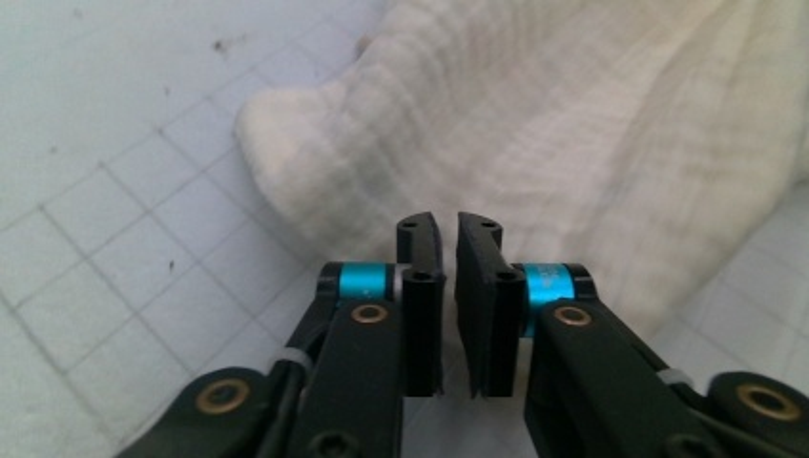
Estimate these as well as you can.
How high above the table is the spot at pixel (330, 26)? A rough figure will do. 0 millimeters.
